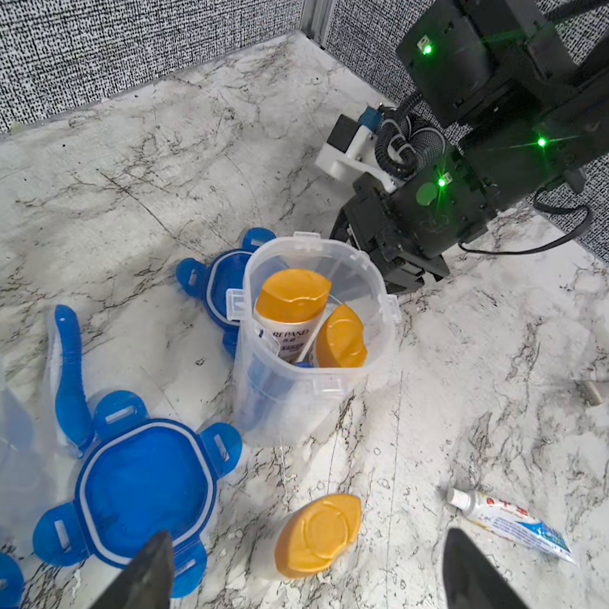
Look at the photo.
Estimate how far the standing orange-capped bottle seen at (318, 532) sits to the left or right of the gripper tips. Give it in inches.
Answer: Maybe 0.3 inches right.
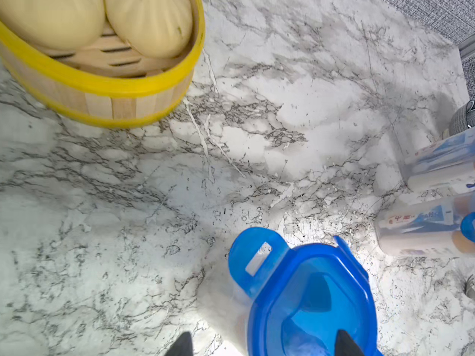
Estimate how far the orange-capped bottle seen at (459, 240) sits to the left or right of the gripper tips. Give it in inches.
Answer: Maybe 8.9 inches right.
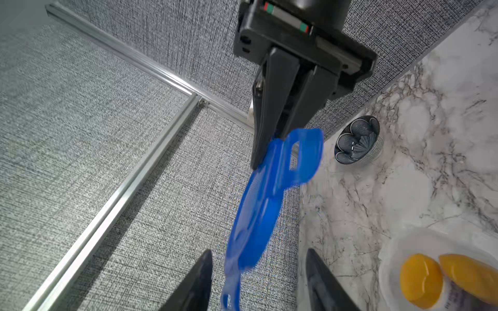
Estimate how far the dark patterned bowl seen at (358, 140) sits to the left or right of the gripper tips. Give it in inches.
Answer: Maybe 9.9 inches right.
